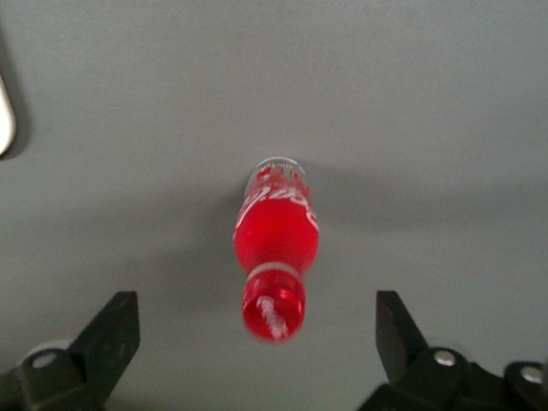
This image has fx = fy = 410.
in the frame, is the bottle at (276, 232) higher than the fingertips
yes

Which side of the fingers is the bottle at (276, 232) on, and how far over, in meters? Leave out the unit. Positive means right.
0.008

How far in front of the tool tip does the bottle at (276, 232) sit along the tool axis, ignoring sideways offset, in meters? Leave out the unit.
0.057

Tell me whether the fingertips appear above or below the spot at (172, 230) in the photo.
below

